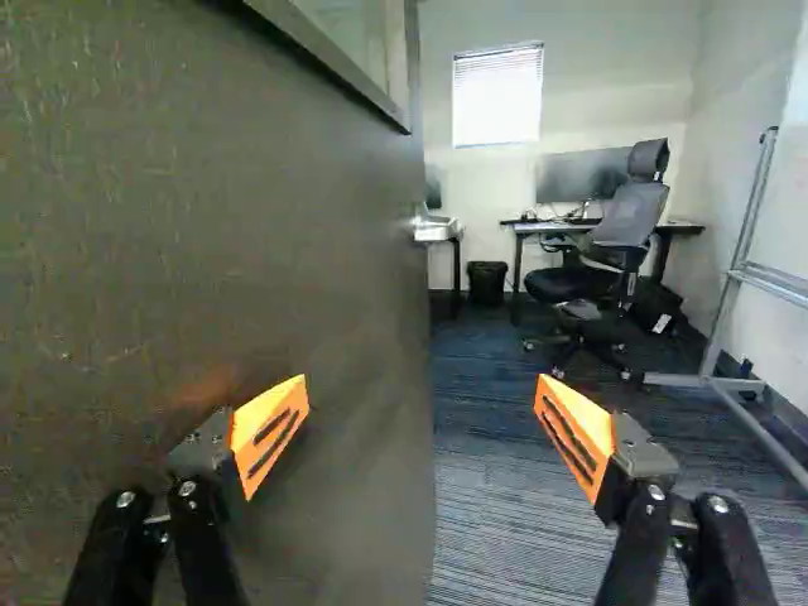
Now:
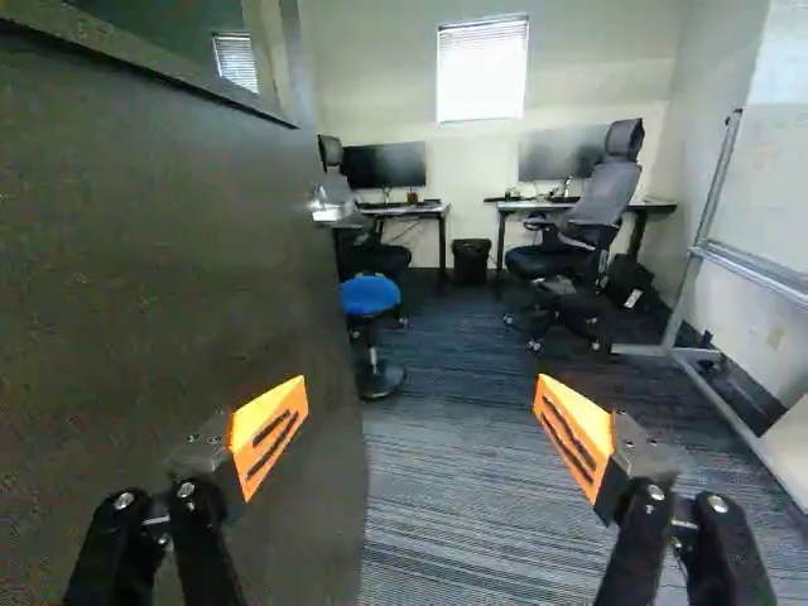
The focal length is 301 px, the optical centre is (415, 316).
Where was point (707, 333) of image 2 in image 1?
[747, 362]
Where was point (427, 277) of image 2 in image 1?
[440, 299]
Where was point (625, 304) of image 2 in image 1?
[653, 330]
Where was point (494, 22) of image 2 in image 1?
[509, 50]
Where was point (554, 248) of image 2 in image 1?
[576, 270]
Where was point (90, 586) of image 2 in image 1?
on the gripper
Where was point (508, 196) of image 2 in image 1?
[524, 218]
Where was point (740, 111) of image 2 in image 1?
[775, 129]
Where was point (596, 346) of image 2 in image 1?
[626, 375]
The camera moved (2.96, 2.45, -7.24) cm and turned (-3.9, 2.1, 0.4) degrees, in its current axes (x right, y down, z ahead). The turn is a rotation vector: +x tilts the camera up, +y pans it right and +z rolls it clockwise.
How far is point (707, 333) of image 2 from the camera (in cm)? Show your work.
Match in image 1: (747, 362)
Lens distortion: too large to triangulate
Estimated depth ≈ 175.3 cm
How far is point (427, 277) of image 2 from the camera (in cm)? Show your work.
Match in image 1: (440, 299)
Lens distortion: small
Corrected for the turn = (440, 299) rotated by (3.9, -2.1, -0.4) degrees = (429, 278)
Shift in x = 429 − 427 = 2 px, too small to triangulate
Estimated depth ≈ 324.4 cm
